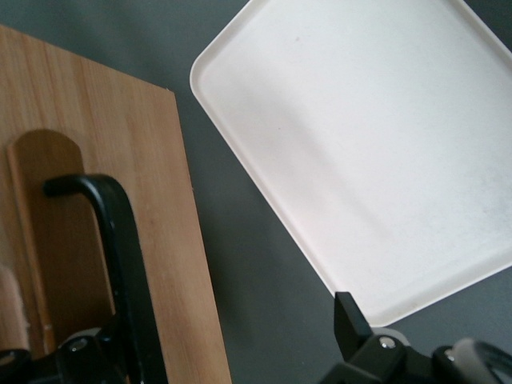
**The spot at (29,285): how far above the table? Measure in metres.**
Its height is 0.279 meters.

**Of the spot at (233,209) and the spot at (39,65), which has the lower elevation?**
It's the spot at (233,209).

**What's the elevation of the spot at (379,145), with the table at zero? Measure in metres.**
Its height is 0.000 meters.

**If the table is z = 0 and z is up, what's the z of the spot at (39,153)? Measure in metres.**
Its height is 0.264 meters.

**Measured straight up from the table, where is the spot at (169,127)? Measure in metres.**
It's 0.164 meters up.

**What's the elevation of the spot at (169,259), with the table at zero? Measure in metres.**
It's 0.200 meters up.

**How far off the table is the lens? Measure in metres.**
The camera is at 0.355 meters.

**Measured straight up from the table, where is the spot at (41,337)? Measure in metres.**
It's 0.281 meters up.

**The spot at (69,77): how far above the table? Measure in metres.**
Its height is 0.234 meters.

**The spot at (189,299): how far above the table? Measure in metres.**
Its height is 0.193 meters.

